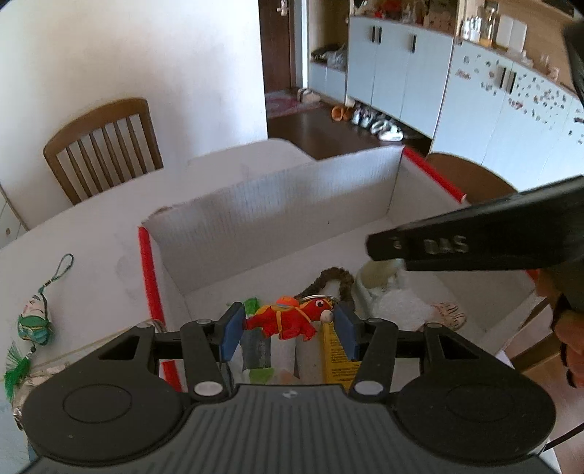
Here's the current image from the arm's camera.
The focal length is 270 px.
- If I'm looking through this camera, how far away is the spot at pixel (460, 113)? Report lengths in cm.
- 139.4 centimetres
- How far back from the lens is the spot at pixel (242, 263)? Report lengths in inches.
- 11.6 inches
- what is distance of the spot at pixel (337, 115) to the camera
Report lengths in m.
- 2.301 metres
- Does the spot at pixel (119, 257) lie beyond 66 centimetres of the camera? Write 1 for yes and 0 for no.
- 0
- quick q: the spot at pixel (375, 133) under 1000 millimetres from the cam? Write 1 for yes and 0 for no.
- 0
